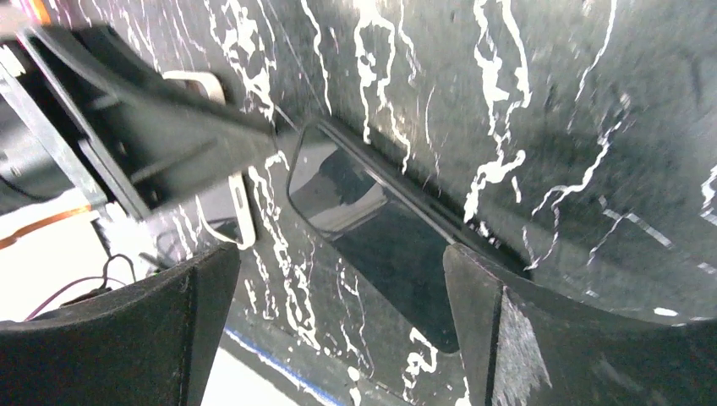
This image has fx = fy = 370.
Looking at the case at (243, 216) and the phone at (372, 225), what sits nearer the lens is the phone.
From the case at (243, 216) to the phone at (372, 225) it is 14.2 centimeters.
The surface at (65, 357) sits 6.0 centimeters from the camera.
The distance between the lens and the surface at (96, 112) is 17.9 centimeters.
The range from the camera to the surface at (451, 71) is 16.0 centimeters.
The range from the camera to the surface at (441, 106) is 17.0 centimeters.
